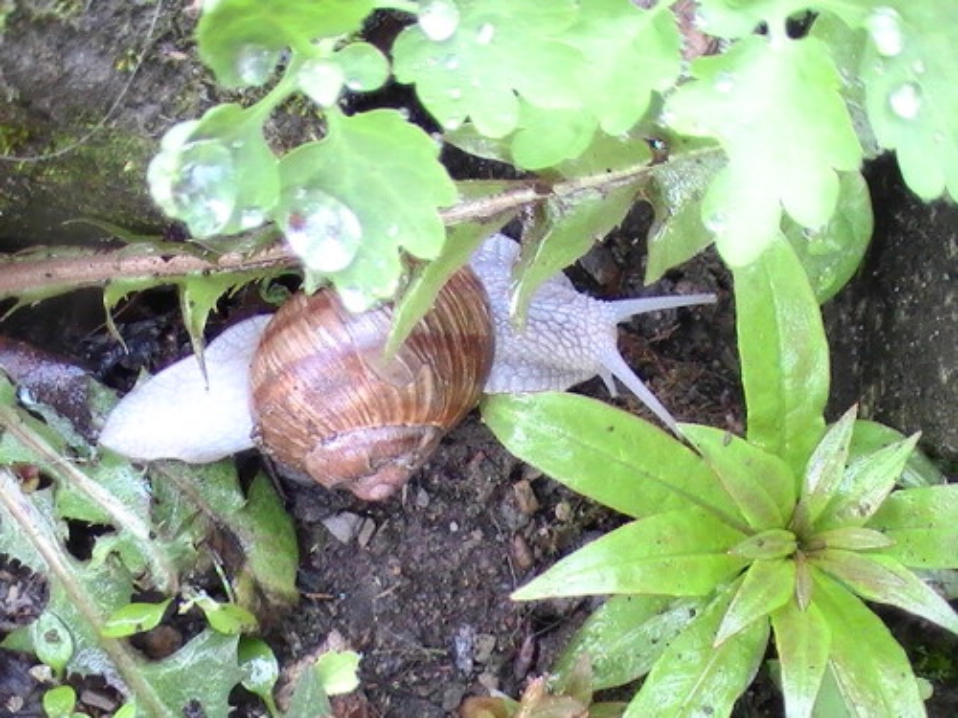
Prompt: How far does the camera sit from the green leaf at (604, 454)? Reply in plain English.
Response: Around 268 mm.

Prompt: Okay, the brown striped shell at (366, 389) versus the water droplet at (204, 188): which one's closer to the camera? Reply in plain English.
Response: the water droplet

Prompt: Would you say the snail sits under 200 mm away from the camera? (yes/no)
Response: no

